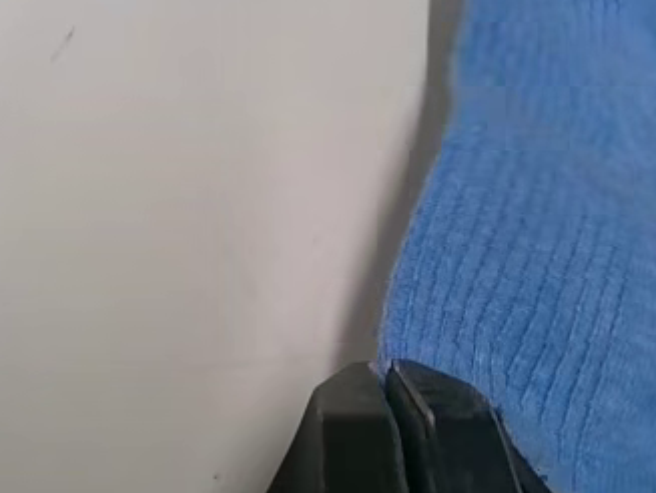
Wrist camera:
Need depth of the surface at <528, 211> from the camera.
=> 12.7 centimetres
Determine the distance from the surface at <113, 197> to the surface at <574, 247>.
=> 7.4 centimetres
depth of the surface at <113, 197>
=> 12.8 centimetres
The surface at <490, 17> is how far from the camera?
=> 16.2 centimetres
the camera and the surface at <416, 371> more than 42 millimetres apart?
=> Yes
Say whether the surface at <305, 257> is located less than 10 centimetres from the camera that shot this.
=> No
